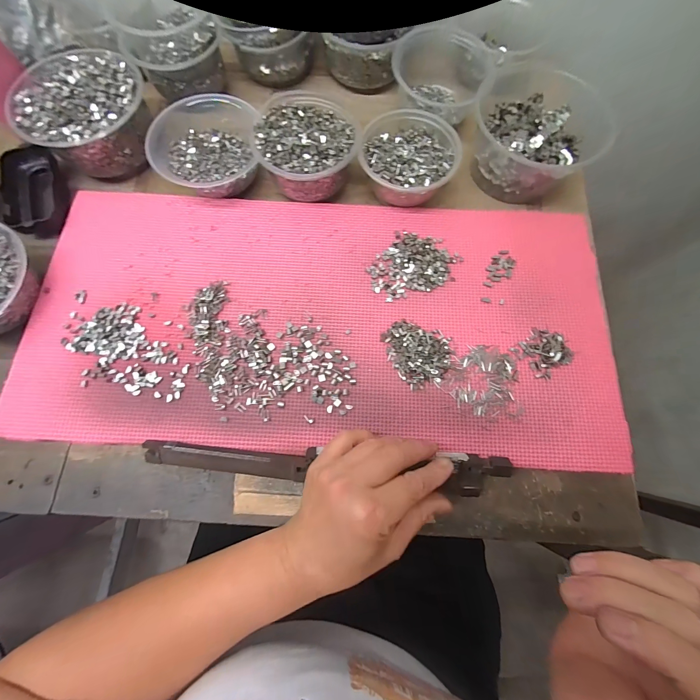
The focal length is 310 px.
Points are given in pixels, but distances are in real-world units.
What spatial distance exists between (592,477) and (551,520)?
0.056 meters

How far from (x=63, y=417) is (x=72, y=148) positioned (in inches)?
10.84

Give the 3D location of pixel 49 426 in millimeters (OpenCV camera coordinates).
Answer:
(-268, 68, 276)

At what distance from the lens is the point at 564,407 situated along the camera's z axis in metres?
0.286

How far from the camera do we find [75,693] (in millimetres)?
192

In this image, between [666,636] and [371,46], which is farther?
[371,46]

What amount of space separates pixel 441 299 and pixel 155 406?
0.294m

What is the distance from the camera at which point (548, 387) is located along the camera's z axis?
0.292 metres

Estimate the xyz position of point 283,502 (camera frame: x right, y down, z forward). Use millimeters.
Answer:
(-60, 137, 277)

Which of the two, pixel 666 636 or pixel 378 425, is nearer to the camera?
pixel 666 636

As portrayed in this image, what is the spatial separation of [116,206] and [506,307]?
43.9 centimetres

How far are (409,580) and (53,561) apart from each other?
1034mm

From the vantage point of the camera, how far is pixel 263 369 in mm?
293

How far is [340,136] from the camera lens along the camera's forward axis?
31.8cm

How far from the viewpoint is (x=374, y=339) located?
30.8 centimetres

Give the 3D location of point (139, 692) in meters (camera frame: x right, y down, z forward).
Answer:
(-0.134, 0.219, 0.197)

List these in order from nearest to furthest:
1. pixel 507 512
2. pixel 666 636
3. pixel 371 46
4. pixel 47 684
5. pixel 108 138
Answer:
pixel 666 636 → pixel 47 684 → pixel 507 512 → pixel 108 138 → pixel 371 46

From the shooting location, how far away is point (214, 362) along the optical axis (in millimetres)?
292

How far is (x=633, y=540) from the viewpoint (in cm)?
27.0

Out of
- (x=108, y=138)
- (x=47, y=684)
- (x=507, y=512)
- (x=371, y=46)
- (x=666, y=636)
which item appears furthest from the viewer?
(x=371, y=46)

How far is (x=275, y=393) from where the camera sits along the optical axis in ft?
0.944

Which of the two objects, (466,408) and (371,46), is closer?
(466,408)

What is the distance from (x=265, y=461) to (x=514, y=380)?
238 millimetres
